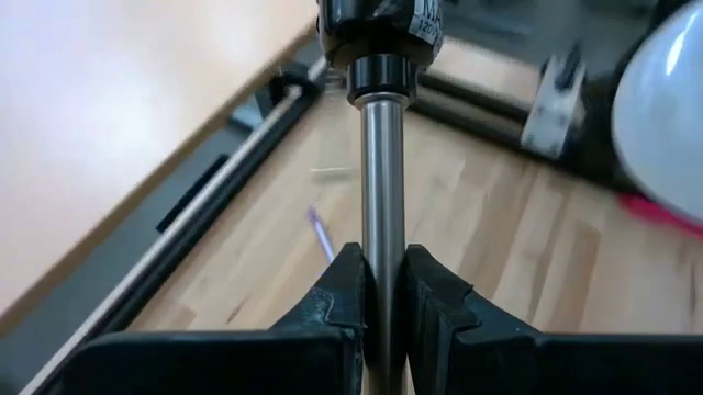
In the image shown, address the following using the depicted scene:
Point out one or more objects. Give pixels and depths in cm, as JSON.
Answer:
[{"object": "thin metal rod", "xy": [380, 198], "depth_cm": 9.4}, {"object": "black socket", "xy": [378, 26], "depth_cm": 9.4}]

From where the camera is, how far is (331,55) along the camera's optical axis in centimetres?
10.3

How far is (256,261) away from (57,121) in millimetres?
426

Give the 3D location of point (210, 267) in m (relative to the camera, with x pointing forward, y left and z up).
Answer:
(0.400, 0.162, -0.076)

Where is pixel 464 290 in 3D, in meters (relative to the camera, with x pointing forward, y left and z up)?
(0.073, -0.023, -0.019)

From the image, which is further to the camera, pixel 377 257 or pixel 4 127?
pixel 4 127

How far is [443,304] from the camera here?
0.068 meters

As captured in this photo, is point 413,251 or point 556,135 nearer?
point 413,251

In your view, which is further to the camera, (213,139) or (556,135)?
(213,139)

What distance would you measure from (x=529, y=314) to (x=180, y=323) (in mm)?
364

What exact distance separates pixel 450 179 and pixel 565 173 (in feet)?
0.481

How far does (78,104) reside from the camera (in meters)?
0.564

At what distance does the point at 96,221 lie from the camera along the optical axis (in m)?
0.458

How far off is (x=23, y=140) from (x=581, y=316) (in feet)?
2.550

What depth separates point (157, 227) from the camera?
44.3 centimetres

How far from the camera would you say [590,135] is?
40.9 centimetres

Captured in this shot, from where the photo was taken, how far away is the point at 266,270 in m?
0.397

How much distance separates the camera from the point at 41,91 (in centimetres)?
58.0
